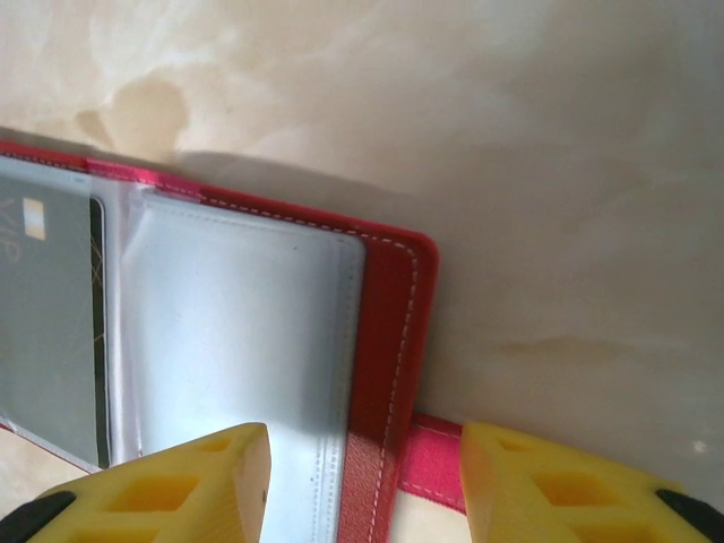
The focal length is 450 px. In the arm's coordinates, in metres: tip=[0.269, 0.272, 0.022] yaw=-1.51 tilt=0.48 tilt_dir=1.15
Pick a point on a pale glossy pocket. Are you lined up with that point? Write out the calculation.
Pale glossy pocket: at (239, 341)
Where the gripper would land: (379, 425)
Gap right in the image: about -0.036 m
Gap up in the image: about 0.015 m
Image right, in the arm's axes = (cos(yaw), sin(yaw)) = (cos(-1.51), sin(-1.51)) = (0.061, -0.998)
Image up, in the arm's axes = (-sin(yaw), cos(yaw)) = (0.998, 0.061)
Move = gap right * image right + gap up * image up = -0.036 * (0.061, -0.998) + 0.015 * (0.998, 0.061) = (0.013, 0.037) m
New position = tip + move = (0.269, 0.272) + (0.013, 0.037) = (0.282, 0.309) m
Length of the move = sqrt(0.013^2 + 0.037^2) = 0.039 m
Lined up (within 0.02 m)? 0.039 >= 0.02, so no
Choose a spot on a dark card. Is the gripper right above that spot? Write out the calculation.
Dark card: at (45, 328)
Where the gripper would land: (379, 425)
Gap right in the image: about -0.114 m
Gap up in the image: about 0.007 m
Image right, in the arm's axes = (cos(yaw), sin(yaw)) = (cos(-1.51), sin(-1.51)) = (0.061, -0.998)
Image up, in the arm's axes = (-sin(yaw), cos(yaw)) = (0.998, 0.061)
Move = gap right * image right + gap up * image up = -0.114 * (0.061, -0.998) + 0.007 * (0.998, 0.061) = (0.000, 0.114) m
New position = tip + move = (0.269, 0.272) + (0.000, 0.114) = (0.269, 0.386) m
Length of the move = sqrt(0.000^2 + 0.114^2) = 0.114 m
Lined up (within 0.02 m)? 0.114 >= 0.02, so no
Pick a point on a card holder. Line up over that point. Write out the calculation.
Card holder: at (390, 341)
Where the gripper would land: (379, 425)
Gap right in the image: about 0.002 m
Gap up in the image: about 0.021 m
Image right, in the arm's axes = (cos(yaw), sin(yaw)) = (cos(-1.51), sin(-1.51)) = (0.061, -0.998)
Image up, in the arm's axes = (-sin(yaw), cos(yaw)) = (0.998, 0.061)
Move = gap right * image right + gap up * image up = 0.002 * (0.061, -0.998) + 0.021 * (0.998, 0.061) = (0.021, -0.001) m
New position = tip + move = (0.269, 0.272) + (0.021, -0.001) = (0.290, 0.271) m
Length of the move = sqrt(0.021^2 + (-0.001)^2) = 0.021 m
Lined up before moving (within 0.02 m)? 0.021 >= 0.02, so no
